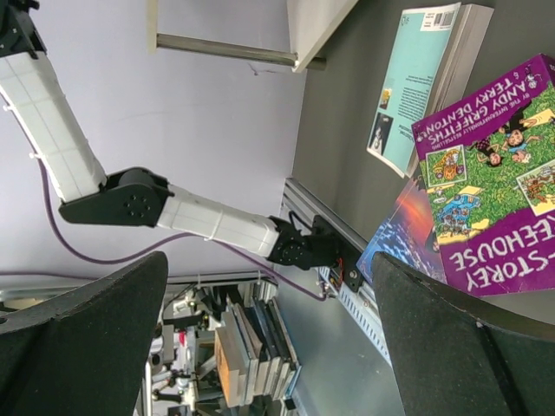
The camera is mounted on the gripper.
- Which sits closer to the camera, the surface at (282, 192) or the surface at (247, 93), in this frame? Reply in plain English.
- Depth-wise, of the surface at (282, 192) and the surface at (247, 93), the nearer is the surface at (247, 93).
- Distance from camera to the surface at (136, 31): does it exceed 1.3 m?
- No.
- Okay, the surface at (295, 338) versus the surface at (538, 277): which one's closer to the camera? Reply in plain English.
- Comparing the surface at (295, 338) with the surface at (538, 277), the nearer to the camera is the surface at (538, 277).
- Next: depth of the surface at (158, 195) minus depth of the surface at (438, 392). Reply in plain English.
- The surface at (158, 195) is more remote from the camera than the surface at (438, 392) by 0.381 m.
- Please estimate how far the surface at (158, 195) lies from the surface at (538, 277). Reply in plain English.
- The Euclidean distance from the surface at (158, 195) to the surface at (538, 277) measures 0.434 m.
